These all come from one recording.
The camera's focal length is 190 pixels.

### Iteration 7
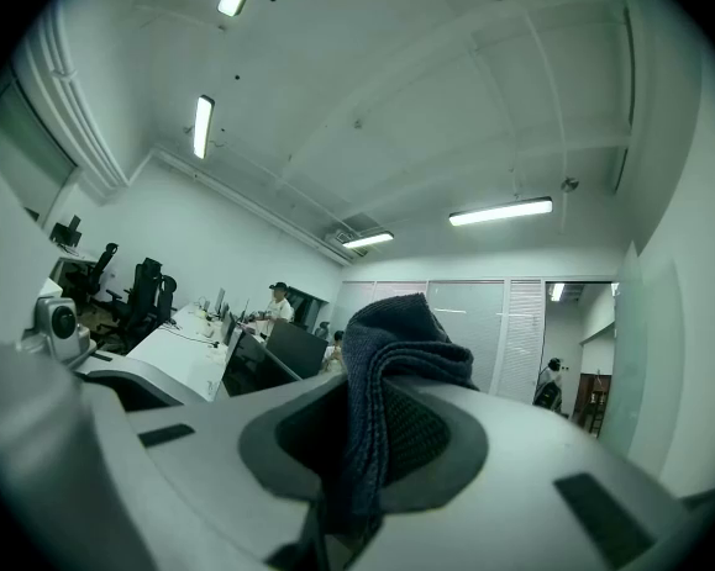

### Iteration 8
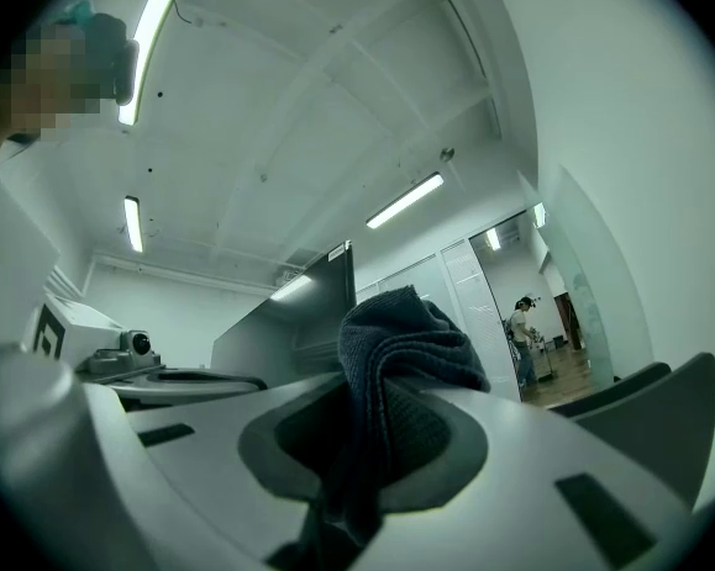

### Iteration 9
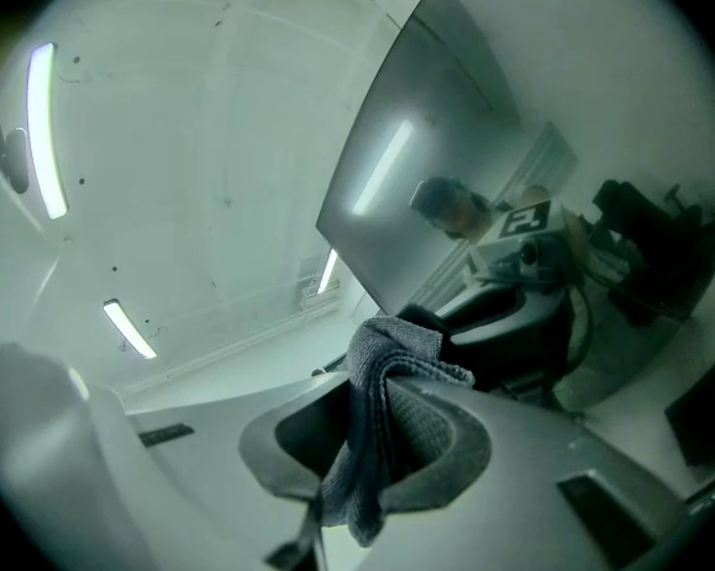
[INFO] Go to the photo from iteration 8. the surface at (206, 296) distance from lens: 3.33 meters
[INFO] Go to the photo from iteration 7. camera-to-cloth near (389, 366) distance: 0.09 meters
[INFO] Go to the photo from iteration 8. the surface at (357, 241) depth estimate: 3.89 meters
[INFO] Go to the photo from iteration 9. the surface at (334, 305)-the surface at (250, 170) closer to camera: The surface at (250, 170)
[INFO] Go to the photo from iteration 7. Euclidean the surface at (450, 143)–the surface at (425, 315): 2.70 meters
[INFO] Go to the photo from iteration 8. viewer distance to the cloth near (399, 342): 0.10 meters
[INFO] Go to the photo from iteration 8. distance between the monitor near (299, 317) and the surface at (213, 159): 2.90 meters
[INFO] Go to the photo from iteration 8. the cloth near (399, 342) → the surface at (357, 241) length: 3.92 meters
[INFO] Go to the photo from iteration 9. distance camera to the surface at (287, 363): 3.44 meters
